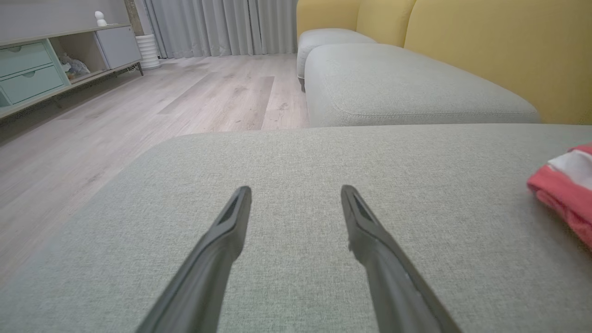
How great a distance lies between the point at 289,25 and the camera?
10.267 ft

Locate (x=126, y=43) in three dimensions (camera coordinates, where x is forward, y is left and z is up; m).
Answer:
(2.137, 1.670, 1.312)

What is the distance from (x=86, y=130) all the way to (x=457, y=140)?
1.83 metres

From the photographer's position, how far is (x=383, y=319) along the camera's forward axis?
6.3cm

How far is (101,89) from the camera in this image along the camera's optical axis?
6.785 ft

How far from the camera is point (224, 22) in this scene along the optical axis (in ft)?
10.06

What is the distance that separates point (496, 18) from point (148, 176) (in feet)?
3.64

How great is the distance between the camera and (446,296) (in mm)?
152

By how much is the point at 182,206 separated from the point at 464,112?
62.6cm

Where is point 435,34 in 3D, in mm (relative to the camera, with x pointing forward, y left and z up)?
(1067, -676, 692)

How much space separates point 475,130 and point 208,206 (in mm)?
416

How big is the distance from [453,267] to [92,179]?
122.5cm

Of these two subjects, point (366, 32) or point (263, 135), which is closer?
point (263, 135)

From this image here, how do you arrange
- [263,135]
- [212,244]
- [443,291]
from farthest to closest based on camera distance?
[263,135], [443,291], [212,244]

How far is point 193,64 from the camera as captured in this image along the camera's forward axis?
113.19 inches

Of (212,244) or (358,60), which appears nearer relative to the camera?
(212,244)

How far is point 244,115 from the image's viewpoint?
1.42 m

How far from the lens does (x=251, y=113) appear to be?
1.45 metres

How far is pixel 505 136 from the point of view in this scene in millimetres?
333

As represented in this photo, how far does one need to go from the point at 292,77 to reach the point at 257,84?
0.36 meters

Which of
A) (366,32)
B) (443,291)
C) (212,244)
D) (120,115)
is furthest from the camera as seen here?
(366,32)

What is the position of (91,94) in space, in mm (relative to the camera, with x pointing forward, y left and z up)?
(1928, 1825, 738)

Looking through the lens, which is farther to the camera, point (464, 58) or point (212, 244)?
point (464, 58)
